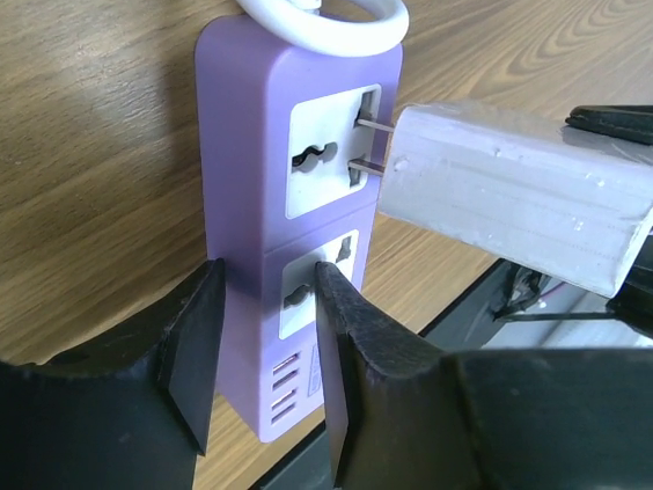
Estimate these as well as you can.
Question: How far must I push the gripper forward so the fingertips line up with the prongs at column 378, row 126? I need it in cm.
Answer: ~1.8 cm

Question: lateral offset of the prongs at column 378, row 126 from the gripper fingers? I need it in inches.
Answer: 1.2 in right

